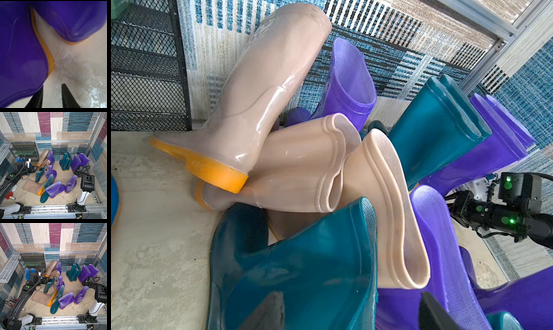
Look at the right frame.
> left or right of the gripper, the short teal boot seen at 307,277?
left
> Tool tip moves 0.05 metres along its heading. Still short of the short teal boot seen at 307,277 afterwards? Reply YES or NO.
YES
